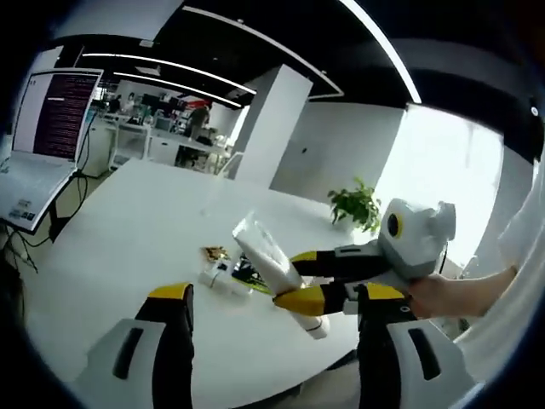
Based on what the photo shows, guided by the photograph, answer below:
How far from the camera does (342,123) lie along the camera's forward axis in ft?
9.917

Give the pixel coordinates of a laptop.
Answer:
(31, 163)

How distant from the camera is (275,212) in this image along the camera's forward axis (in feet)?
3.195

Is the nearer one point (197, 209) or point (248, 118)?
point (197, 209)

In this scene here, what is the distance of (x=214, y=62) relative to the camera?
3.339 m

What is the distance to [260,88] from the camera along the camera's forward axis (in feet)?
9.478

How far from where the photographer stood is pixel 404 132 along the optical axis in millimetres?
2092

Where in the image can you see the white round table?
(118,221)

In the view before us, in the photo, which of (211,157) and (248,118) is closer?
(248,118)

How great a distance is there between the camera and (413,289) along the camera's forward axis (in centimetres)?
13.0

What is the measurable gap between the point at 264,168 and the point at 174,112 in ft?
11.507

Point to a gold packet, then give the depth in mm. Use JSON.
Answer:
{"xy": [213, 252], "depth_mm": 450}

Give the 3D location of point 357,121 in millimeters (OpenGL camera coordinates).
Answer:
(1464, 1494, -2777)

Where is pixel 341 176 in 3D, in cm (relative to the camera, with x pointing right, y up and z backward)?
(112.1, 46.7, -291.2)

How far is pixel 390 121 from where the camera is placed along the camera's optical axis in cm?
225.7

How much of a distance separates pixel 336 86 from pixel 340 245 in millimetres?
3201

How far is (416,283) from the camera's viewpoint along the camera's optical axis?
0.426ft

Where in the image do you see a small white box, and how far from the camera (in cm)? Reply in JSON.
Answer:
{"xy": [218, 275], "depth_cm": 35.4}

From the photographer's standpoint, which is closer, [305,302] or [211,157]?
[305,302]

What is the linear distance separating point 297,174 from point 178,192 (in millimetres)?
3221

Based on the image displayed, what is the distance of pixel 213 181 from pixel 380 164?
2.429 meters
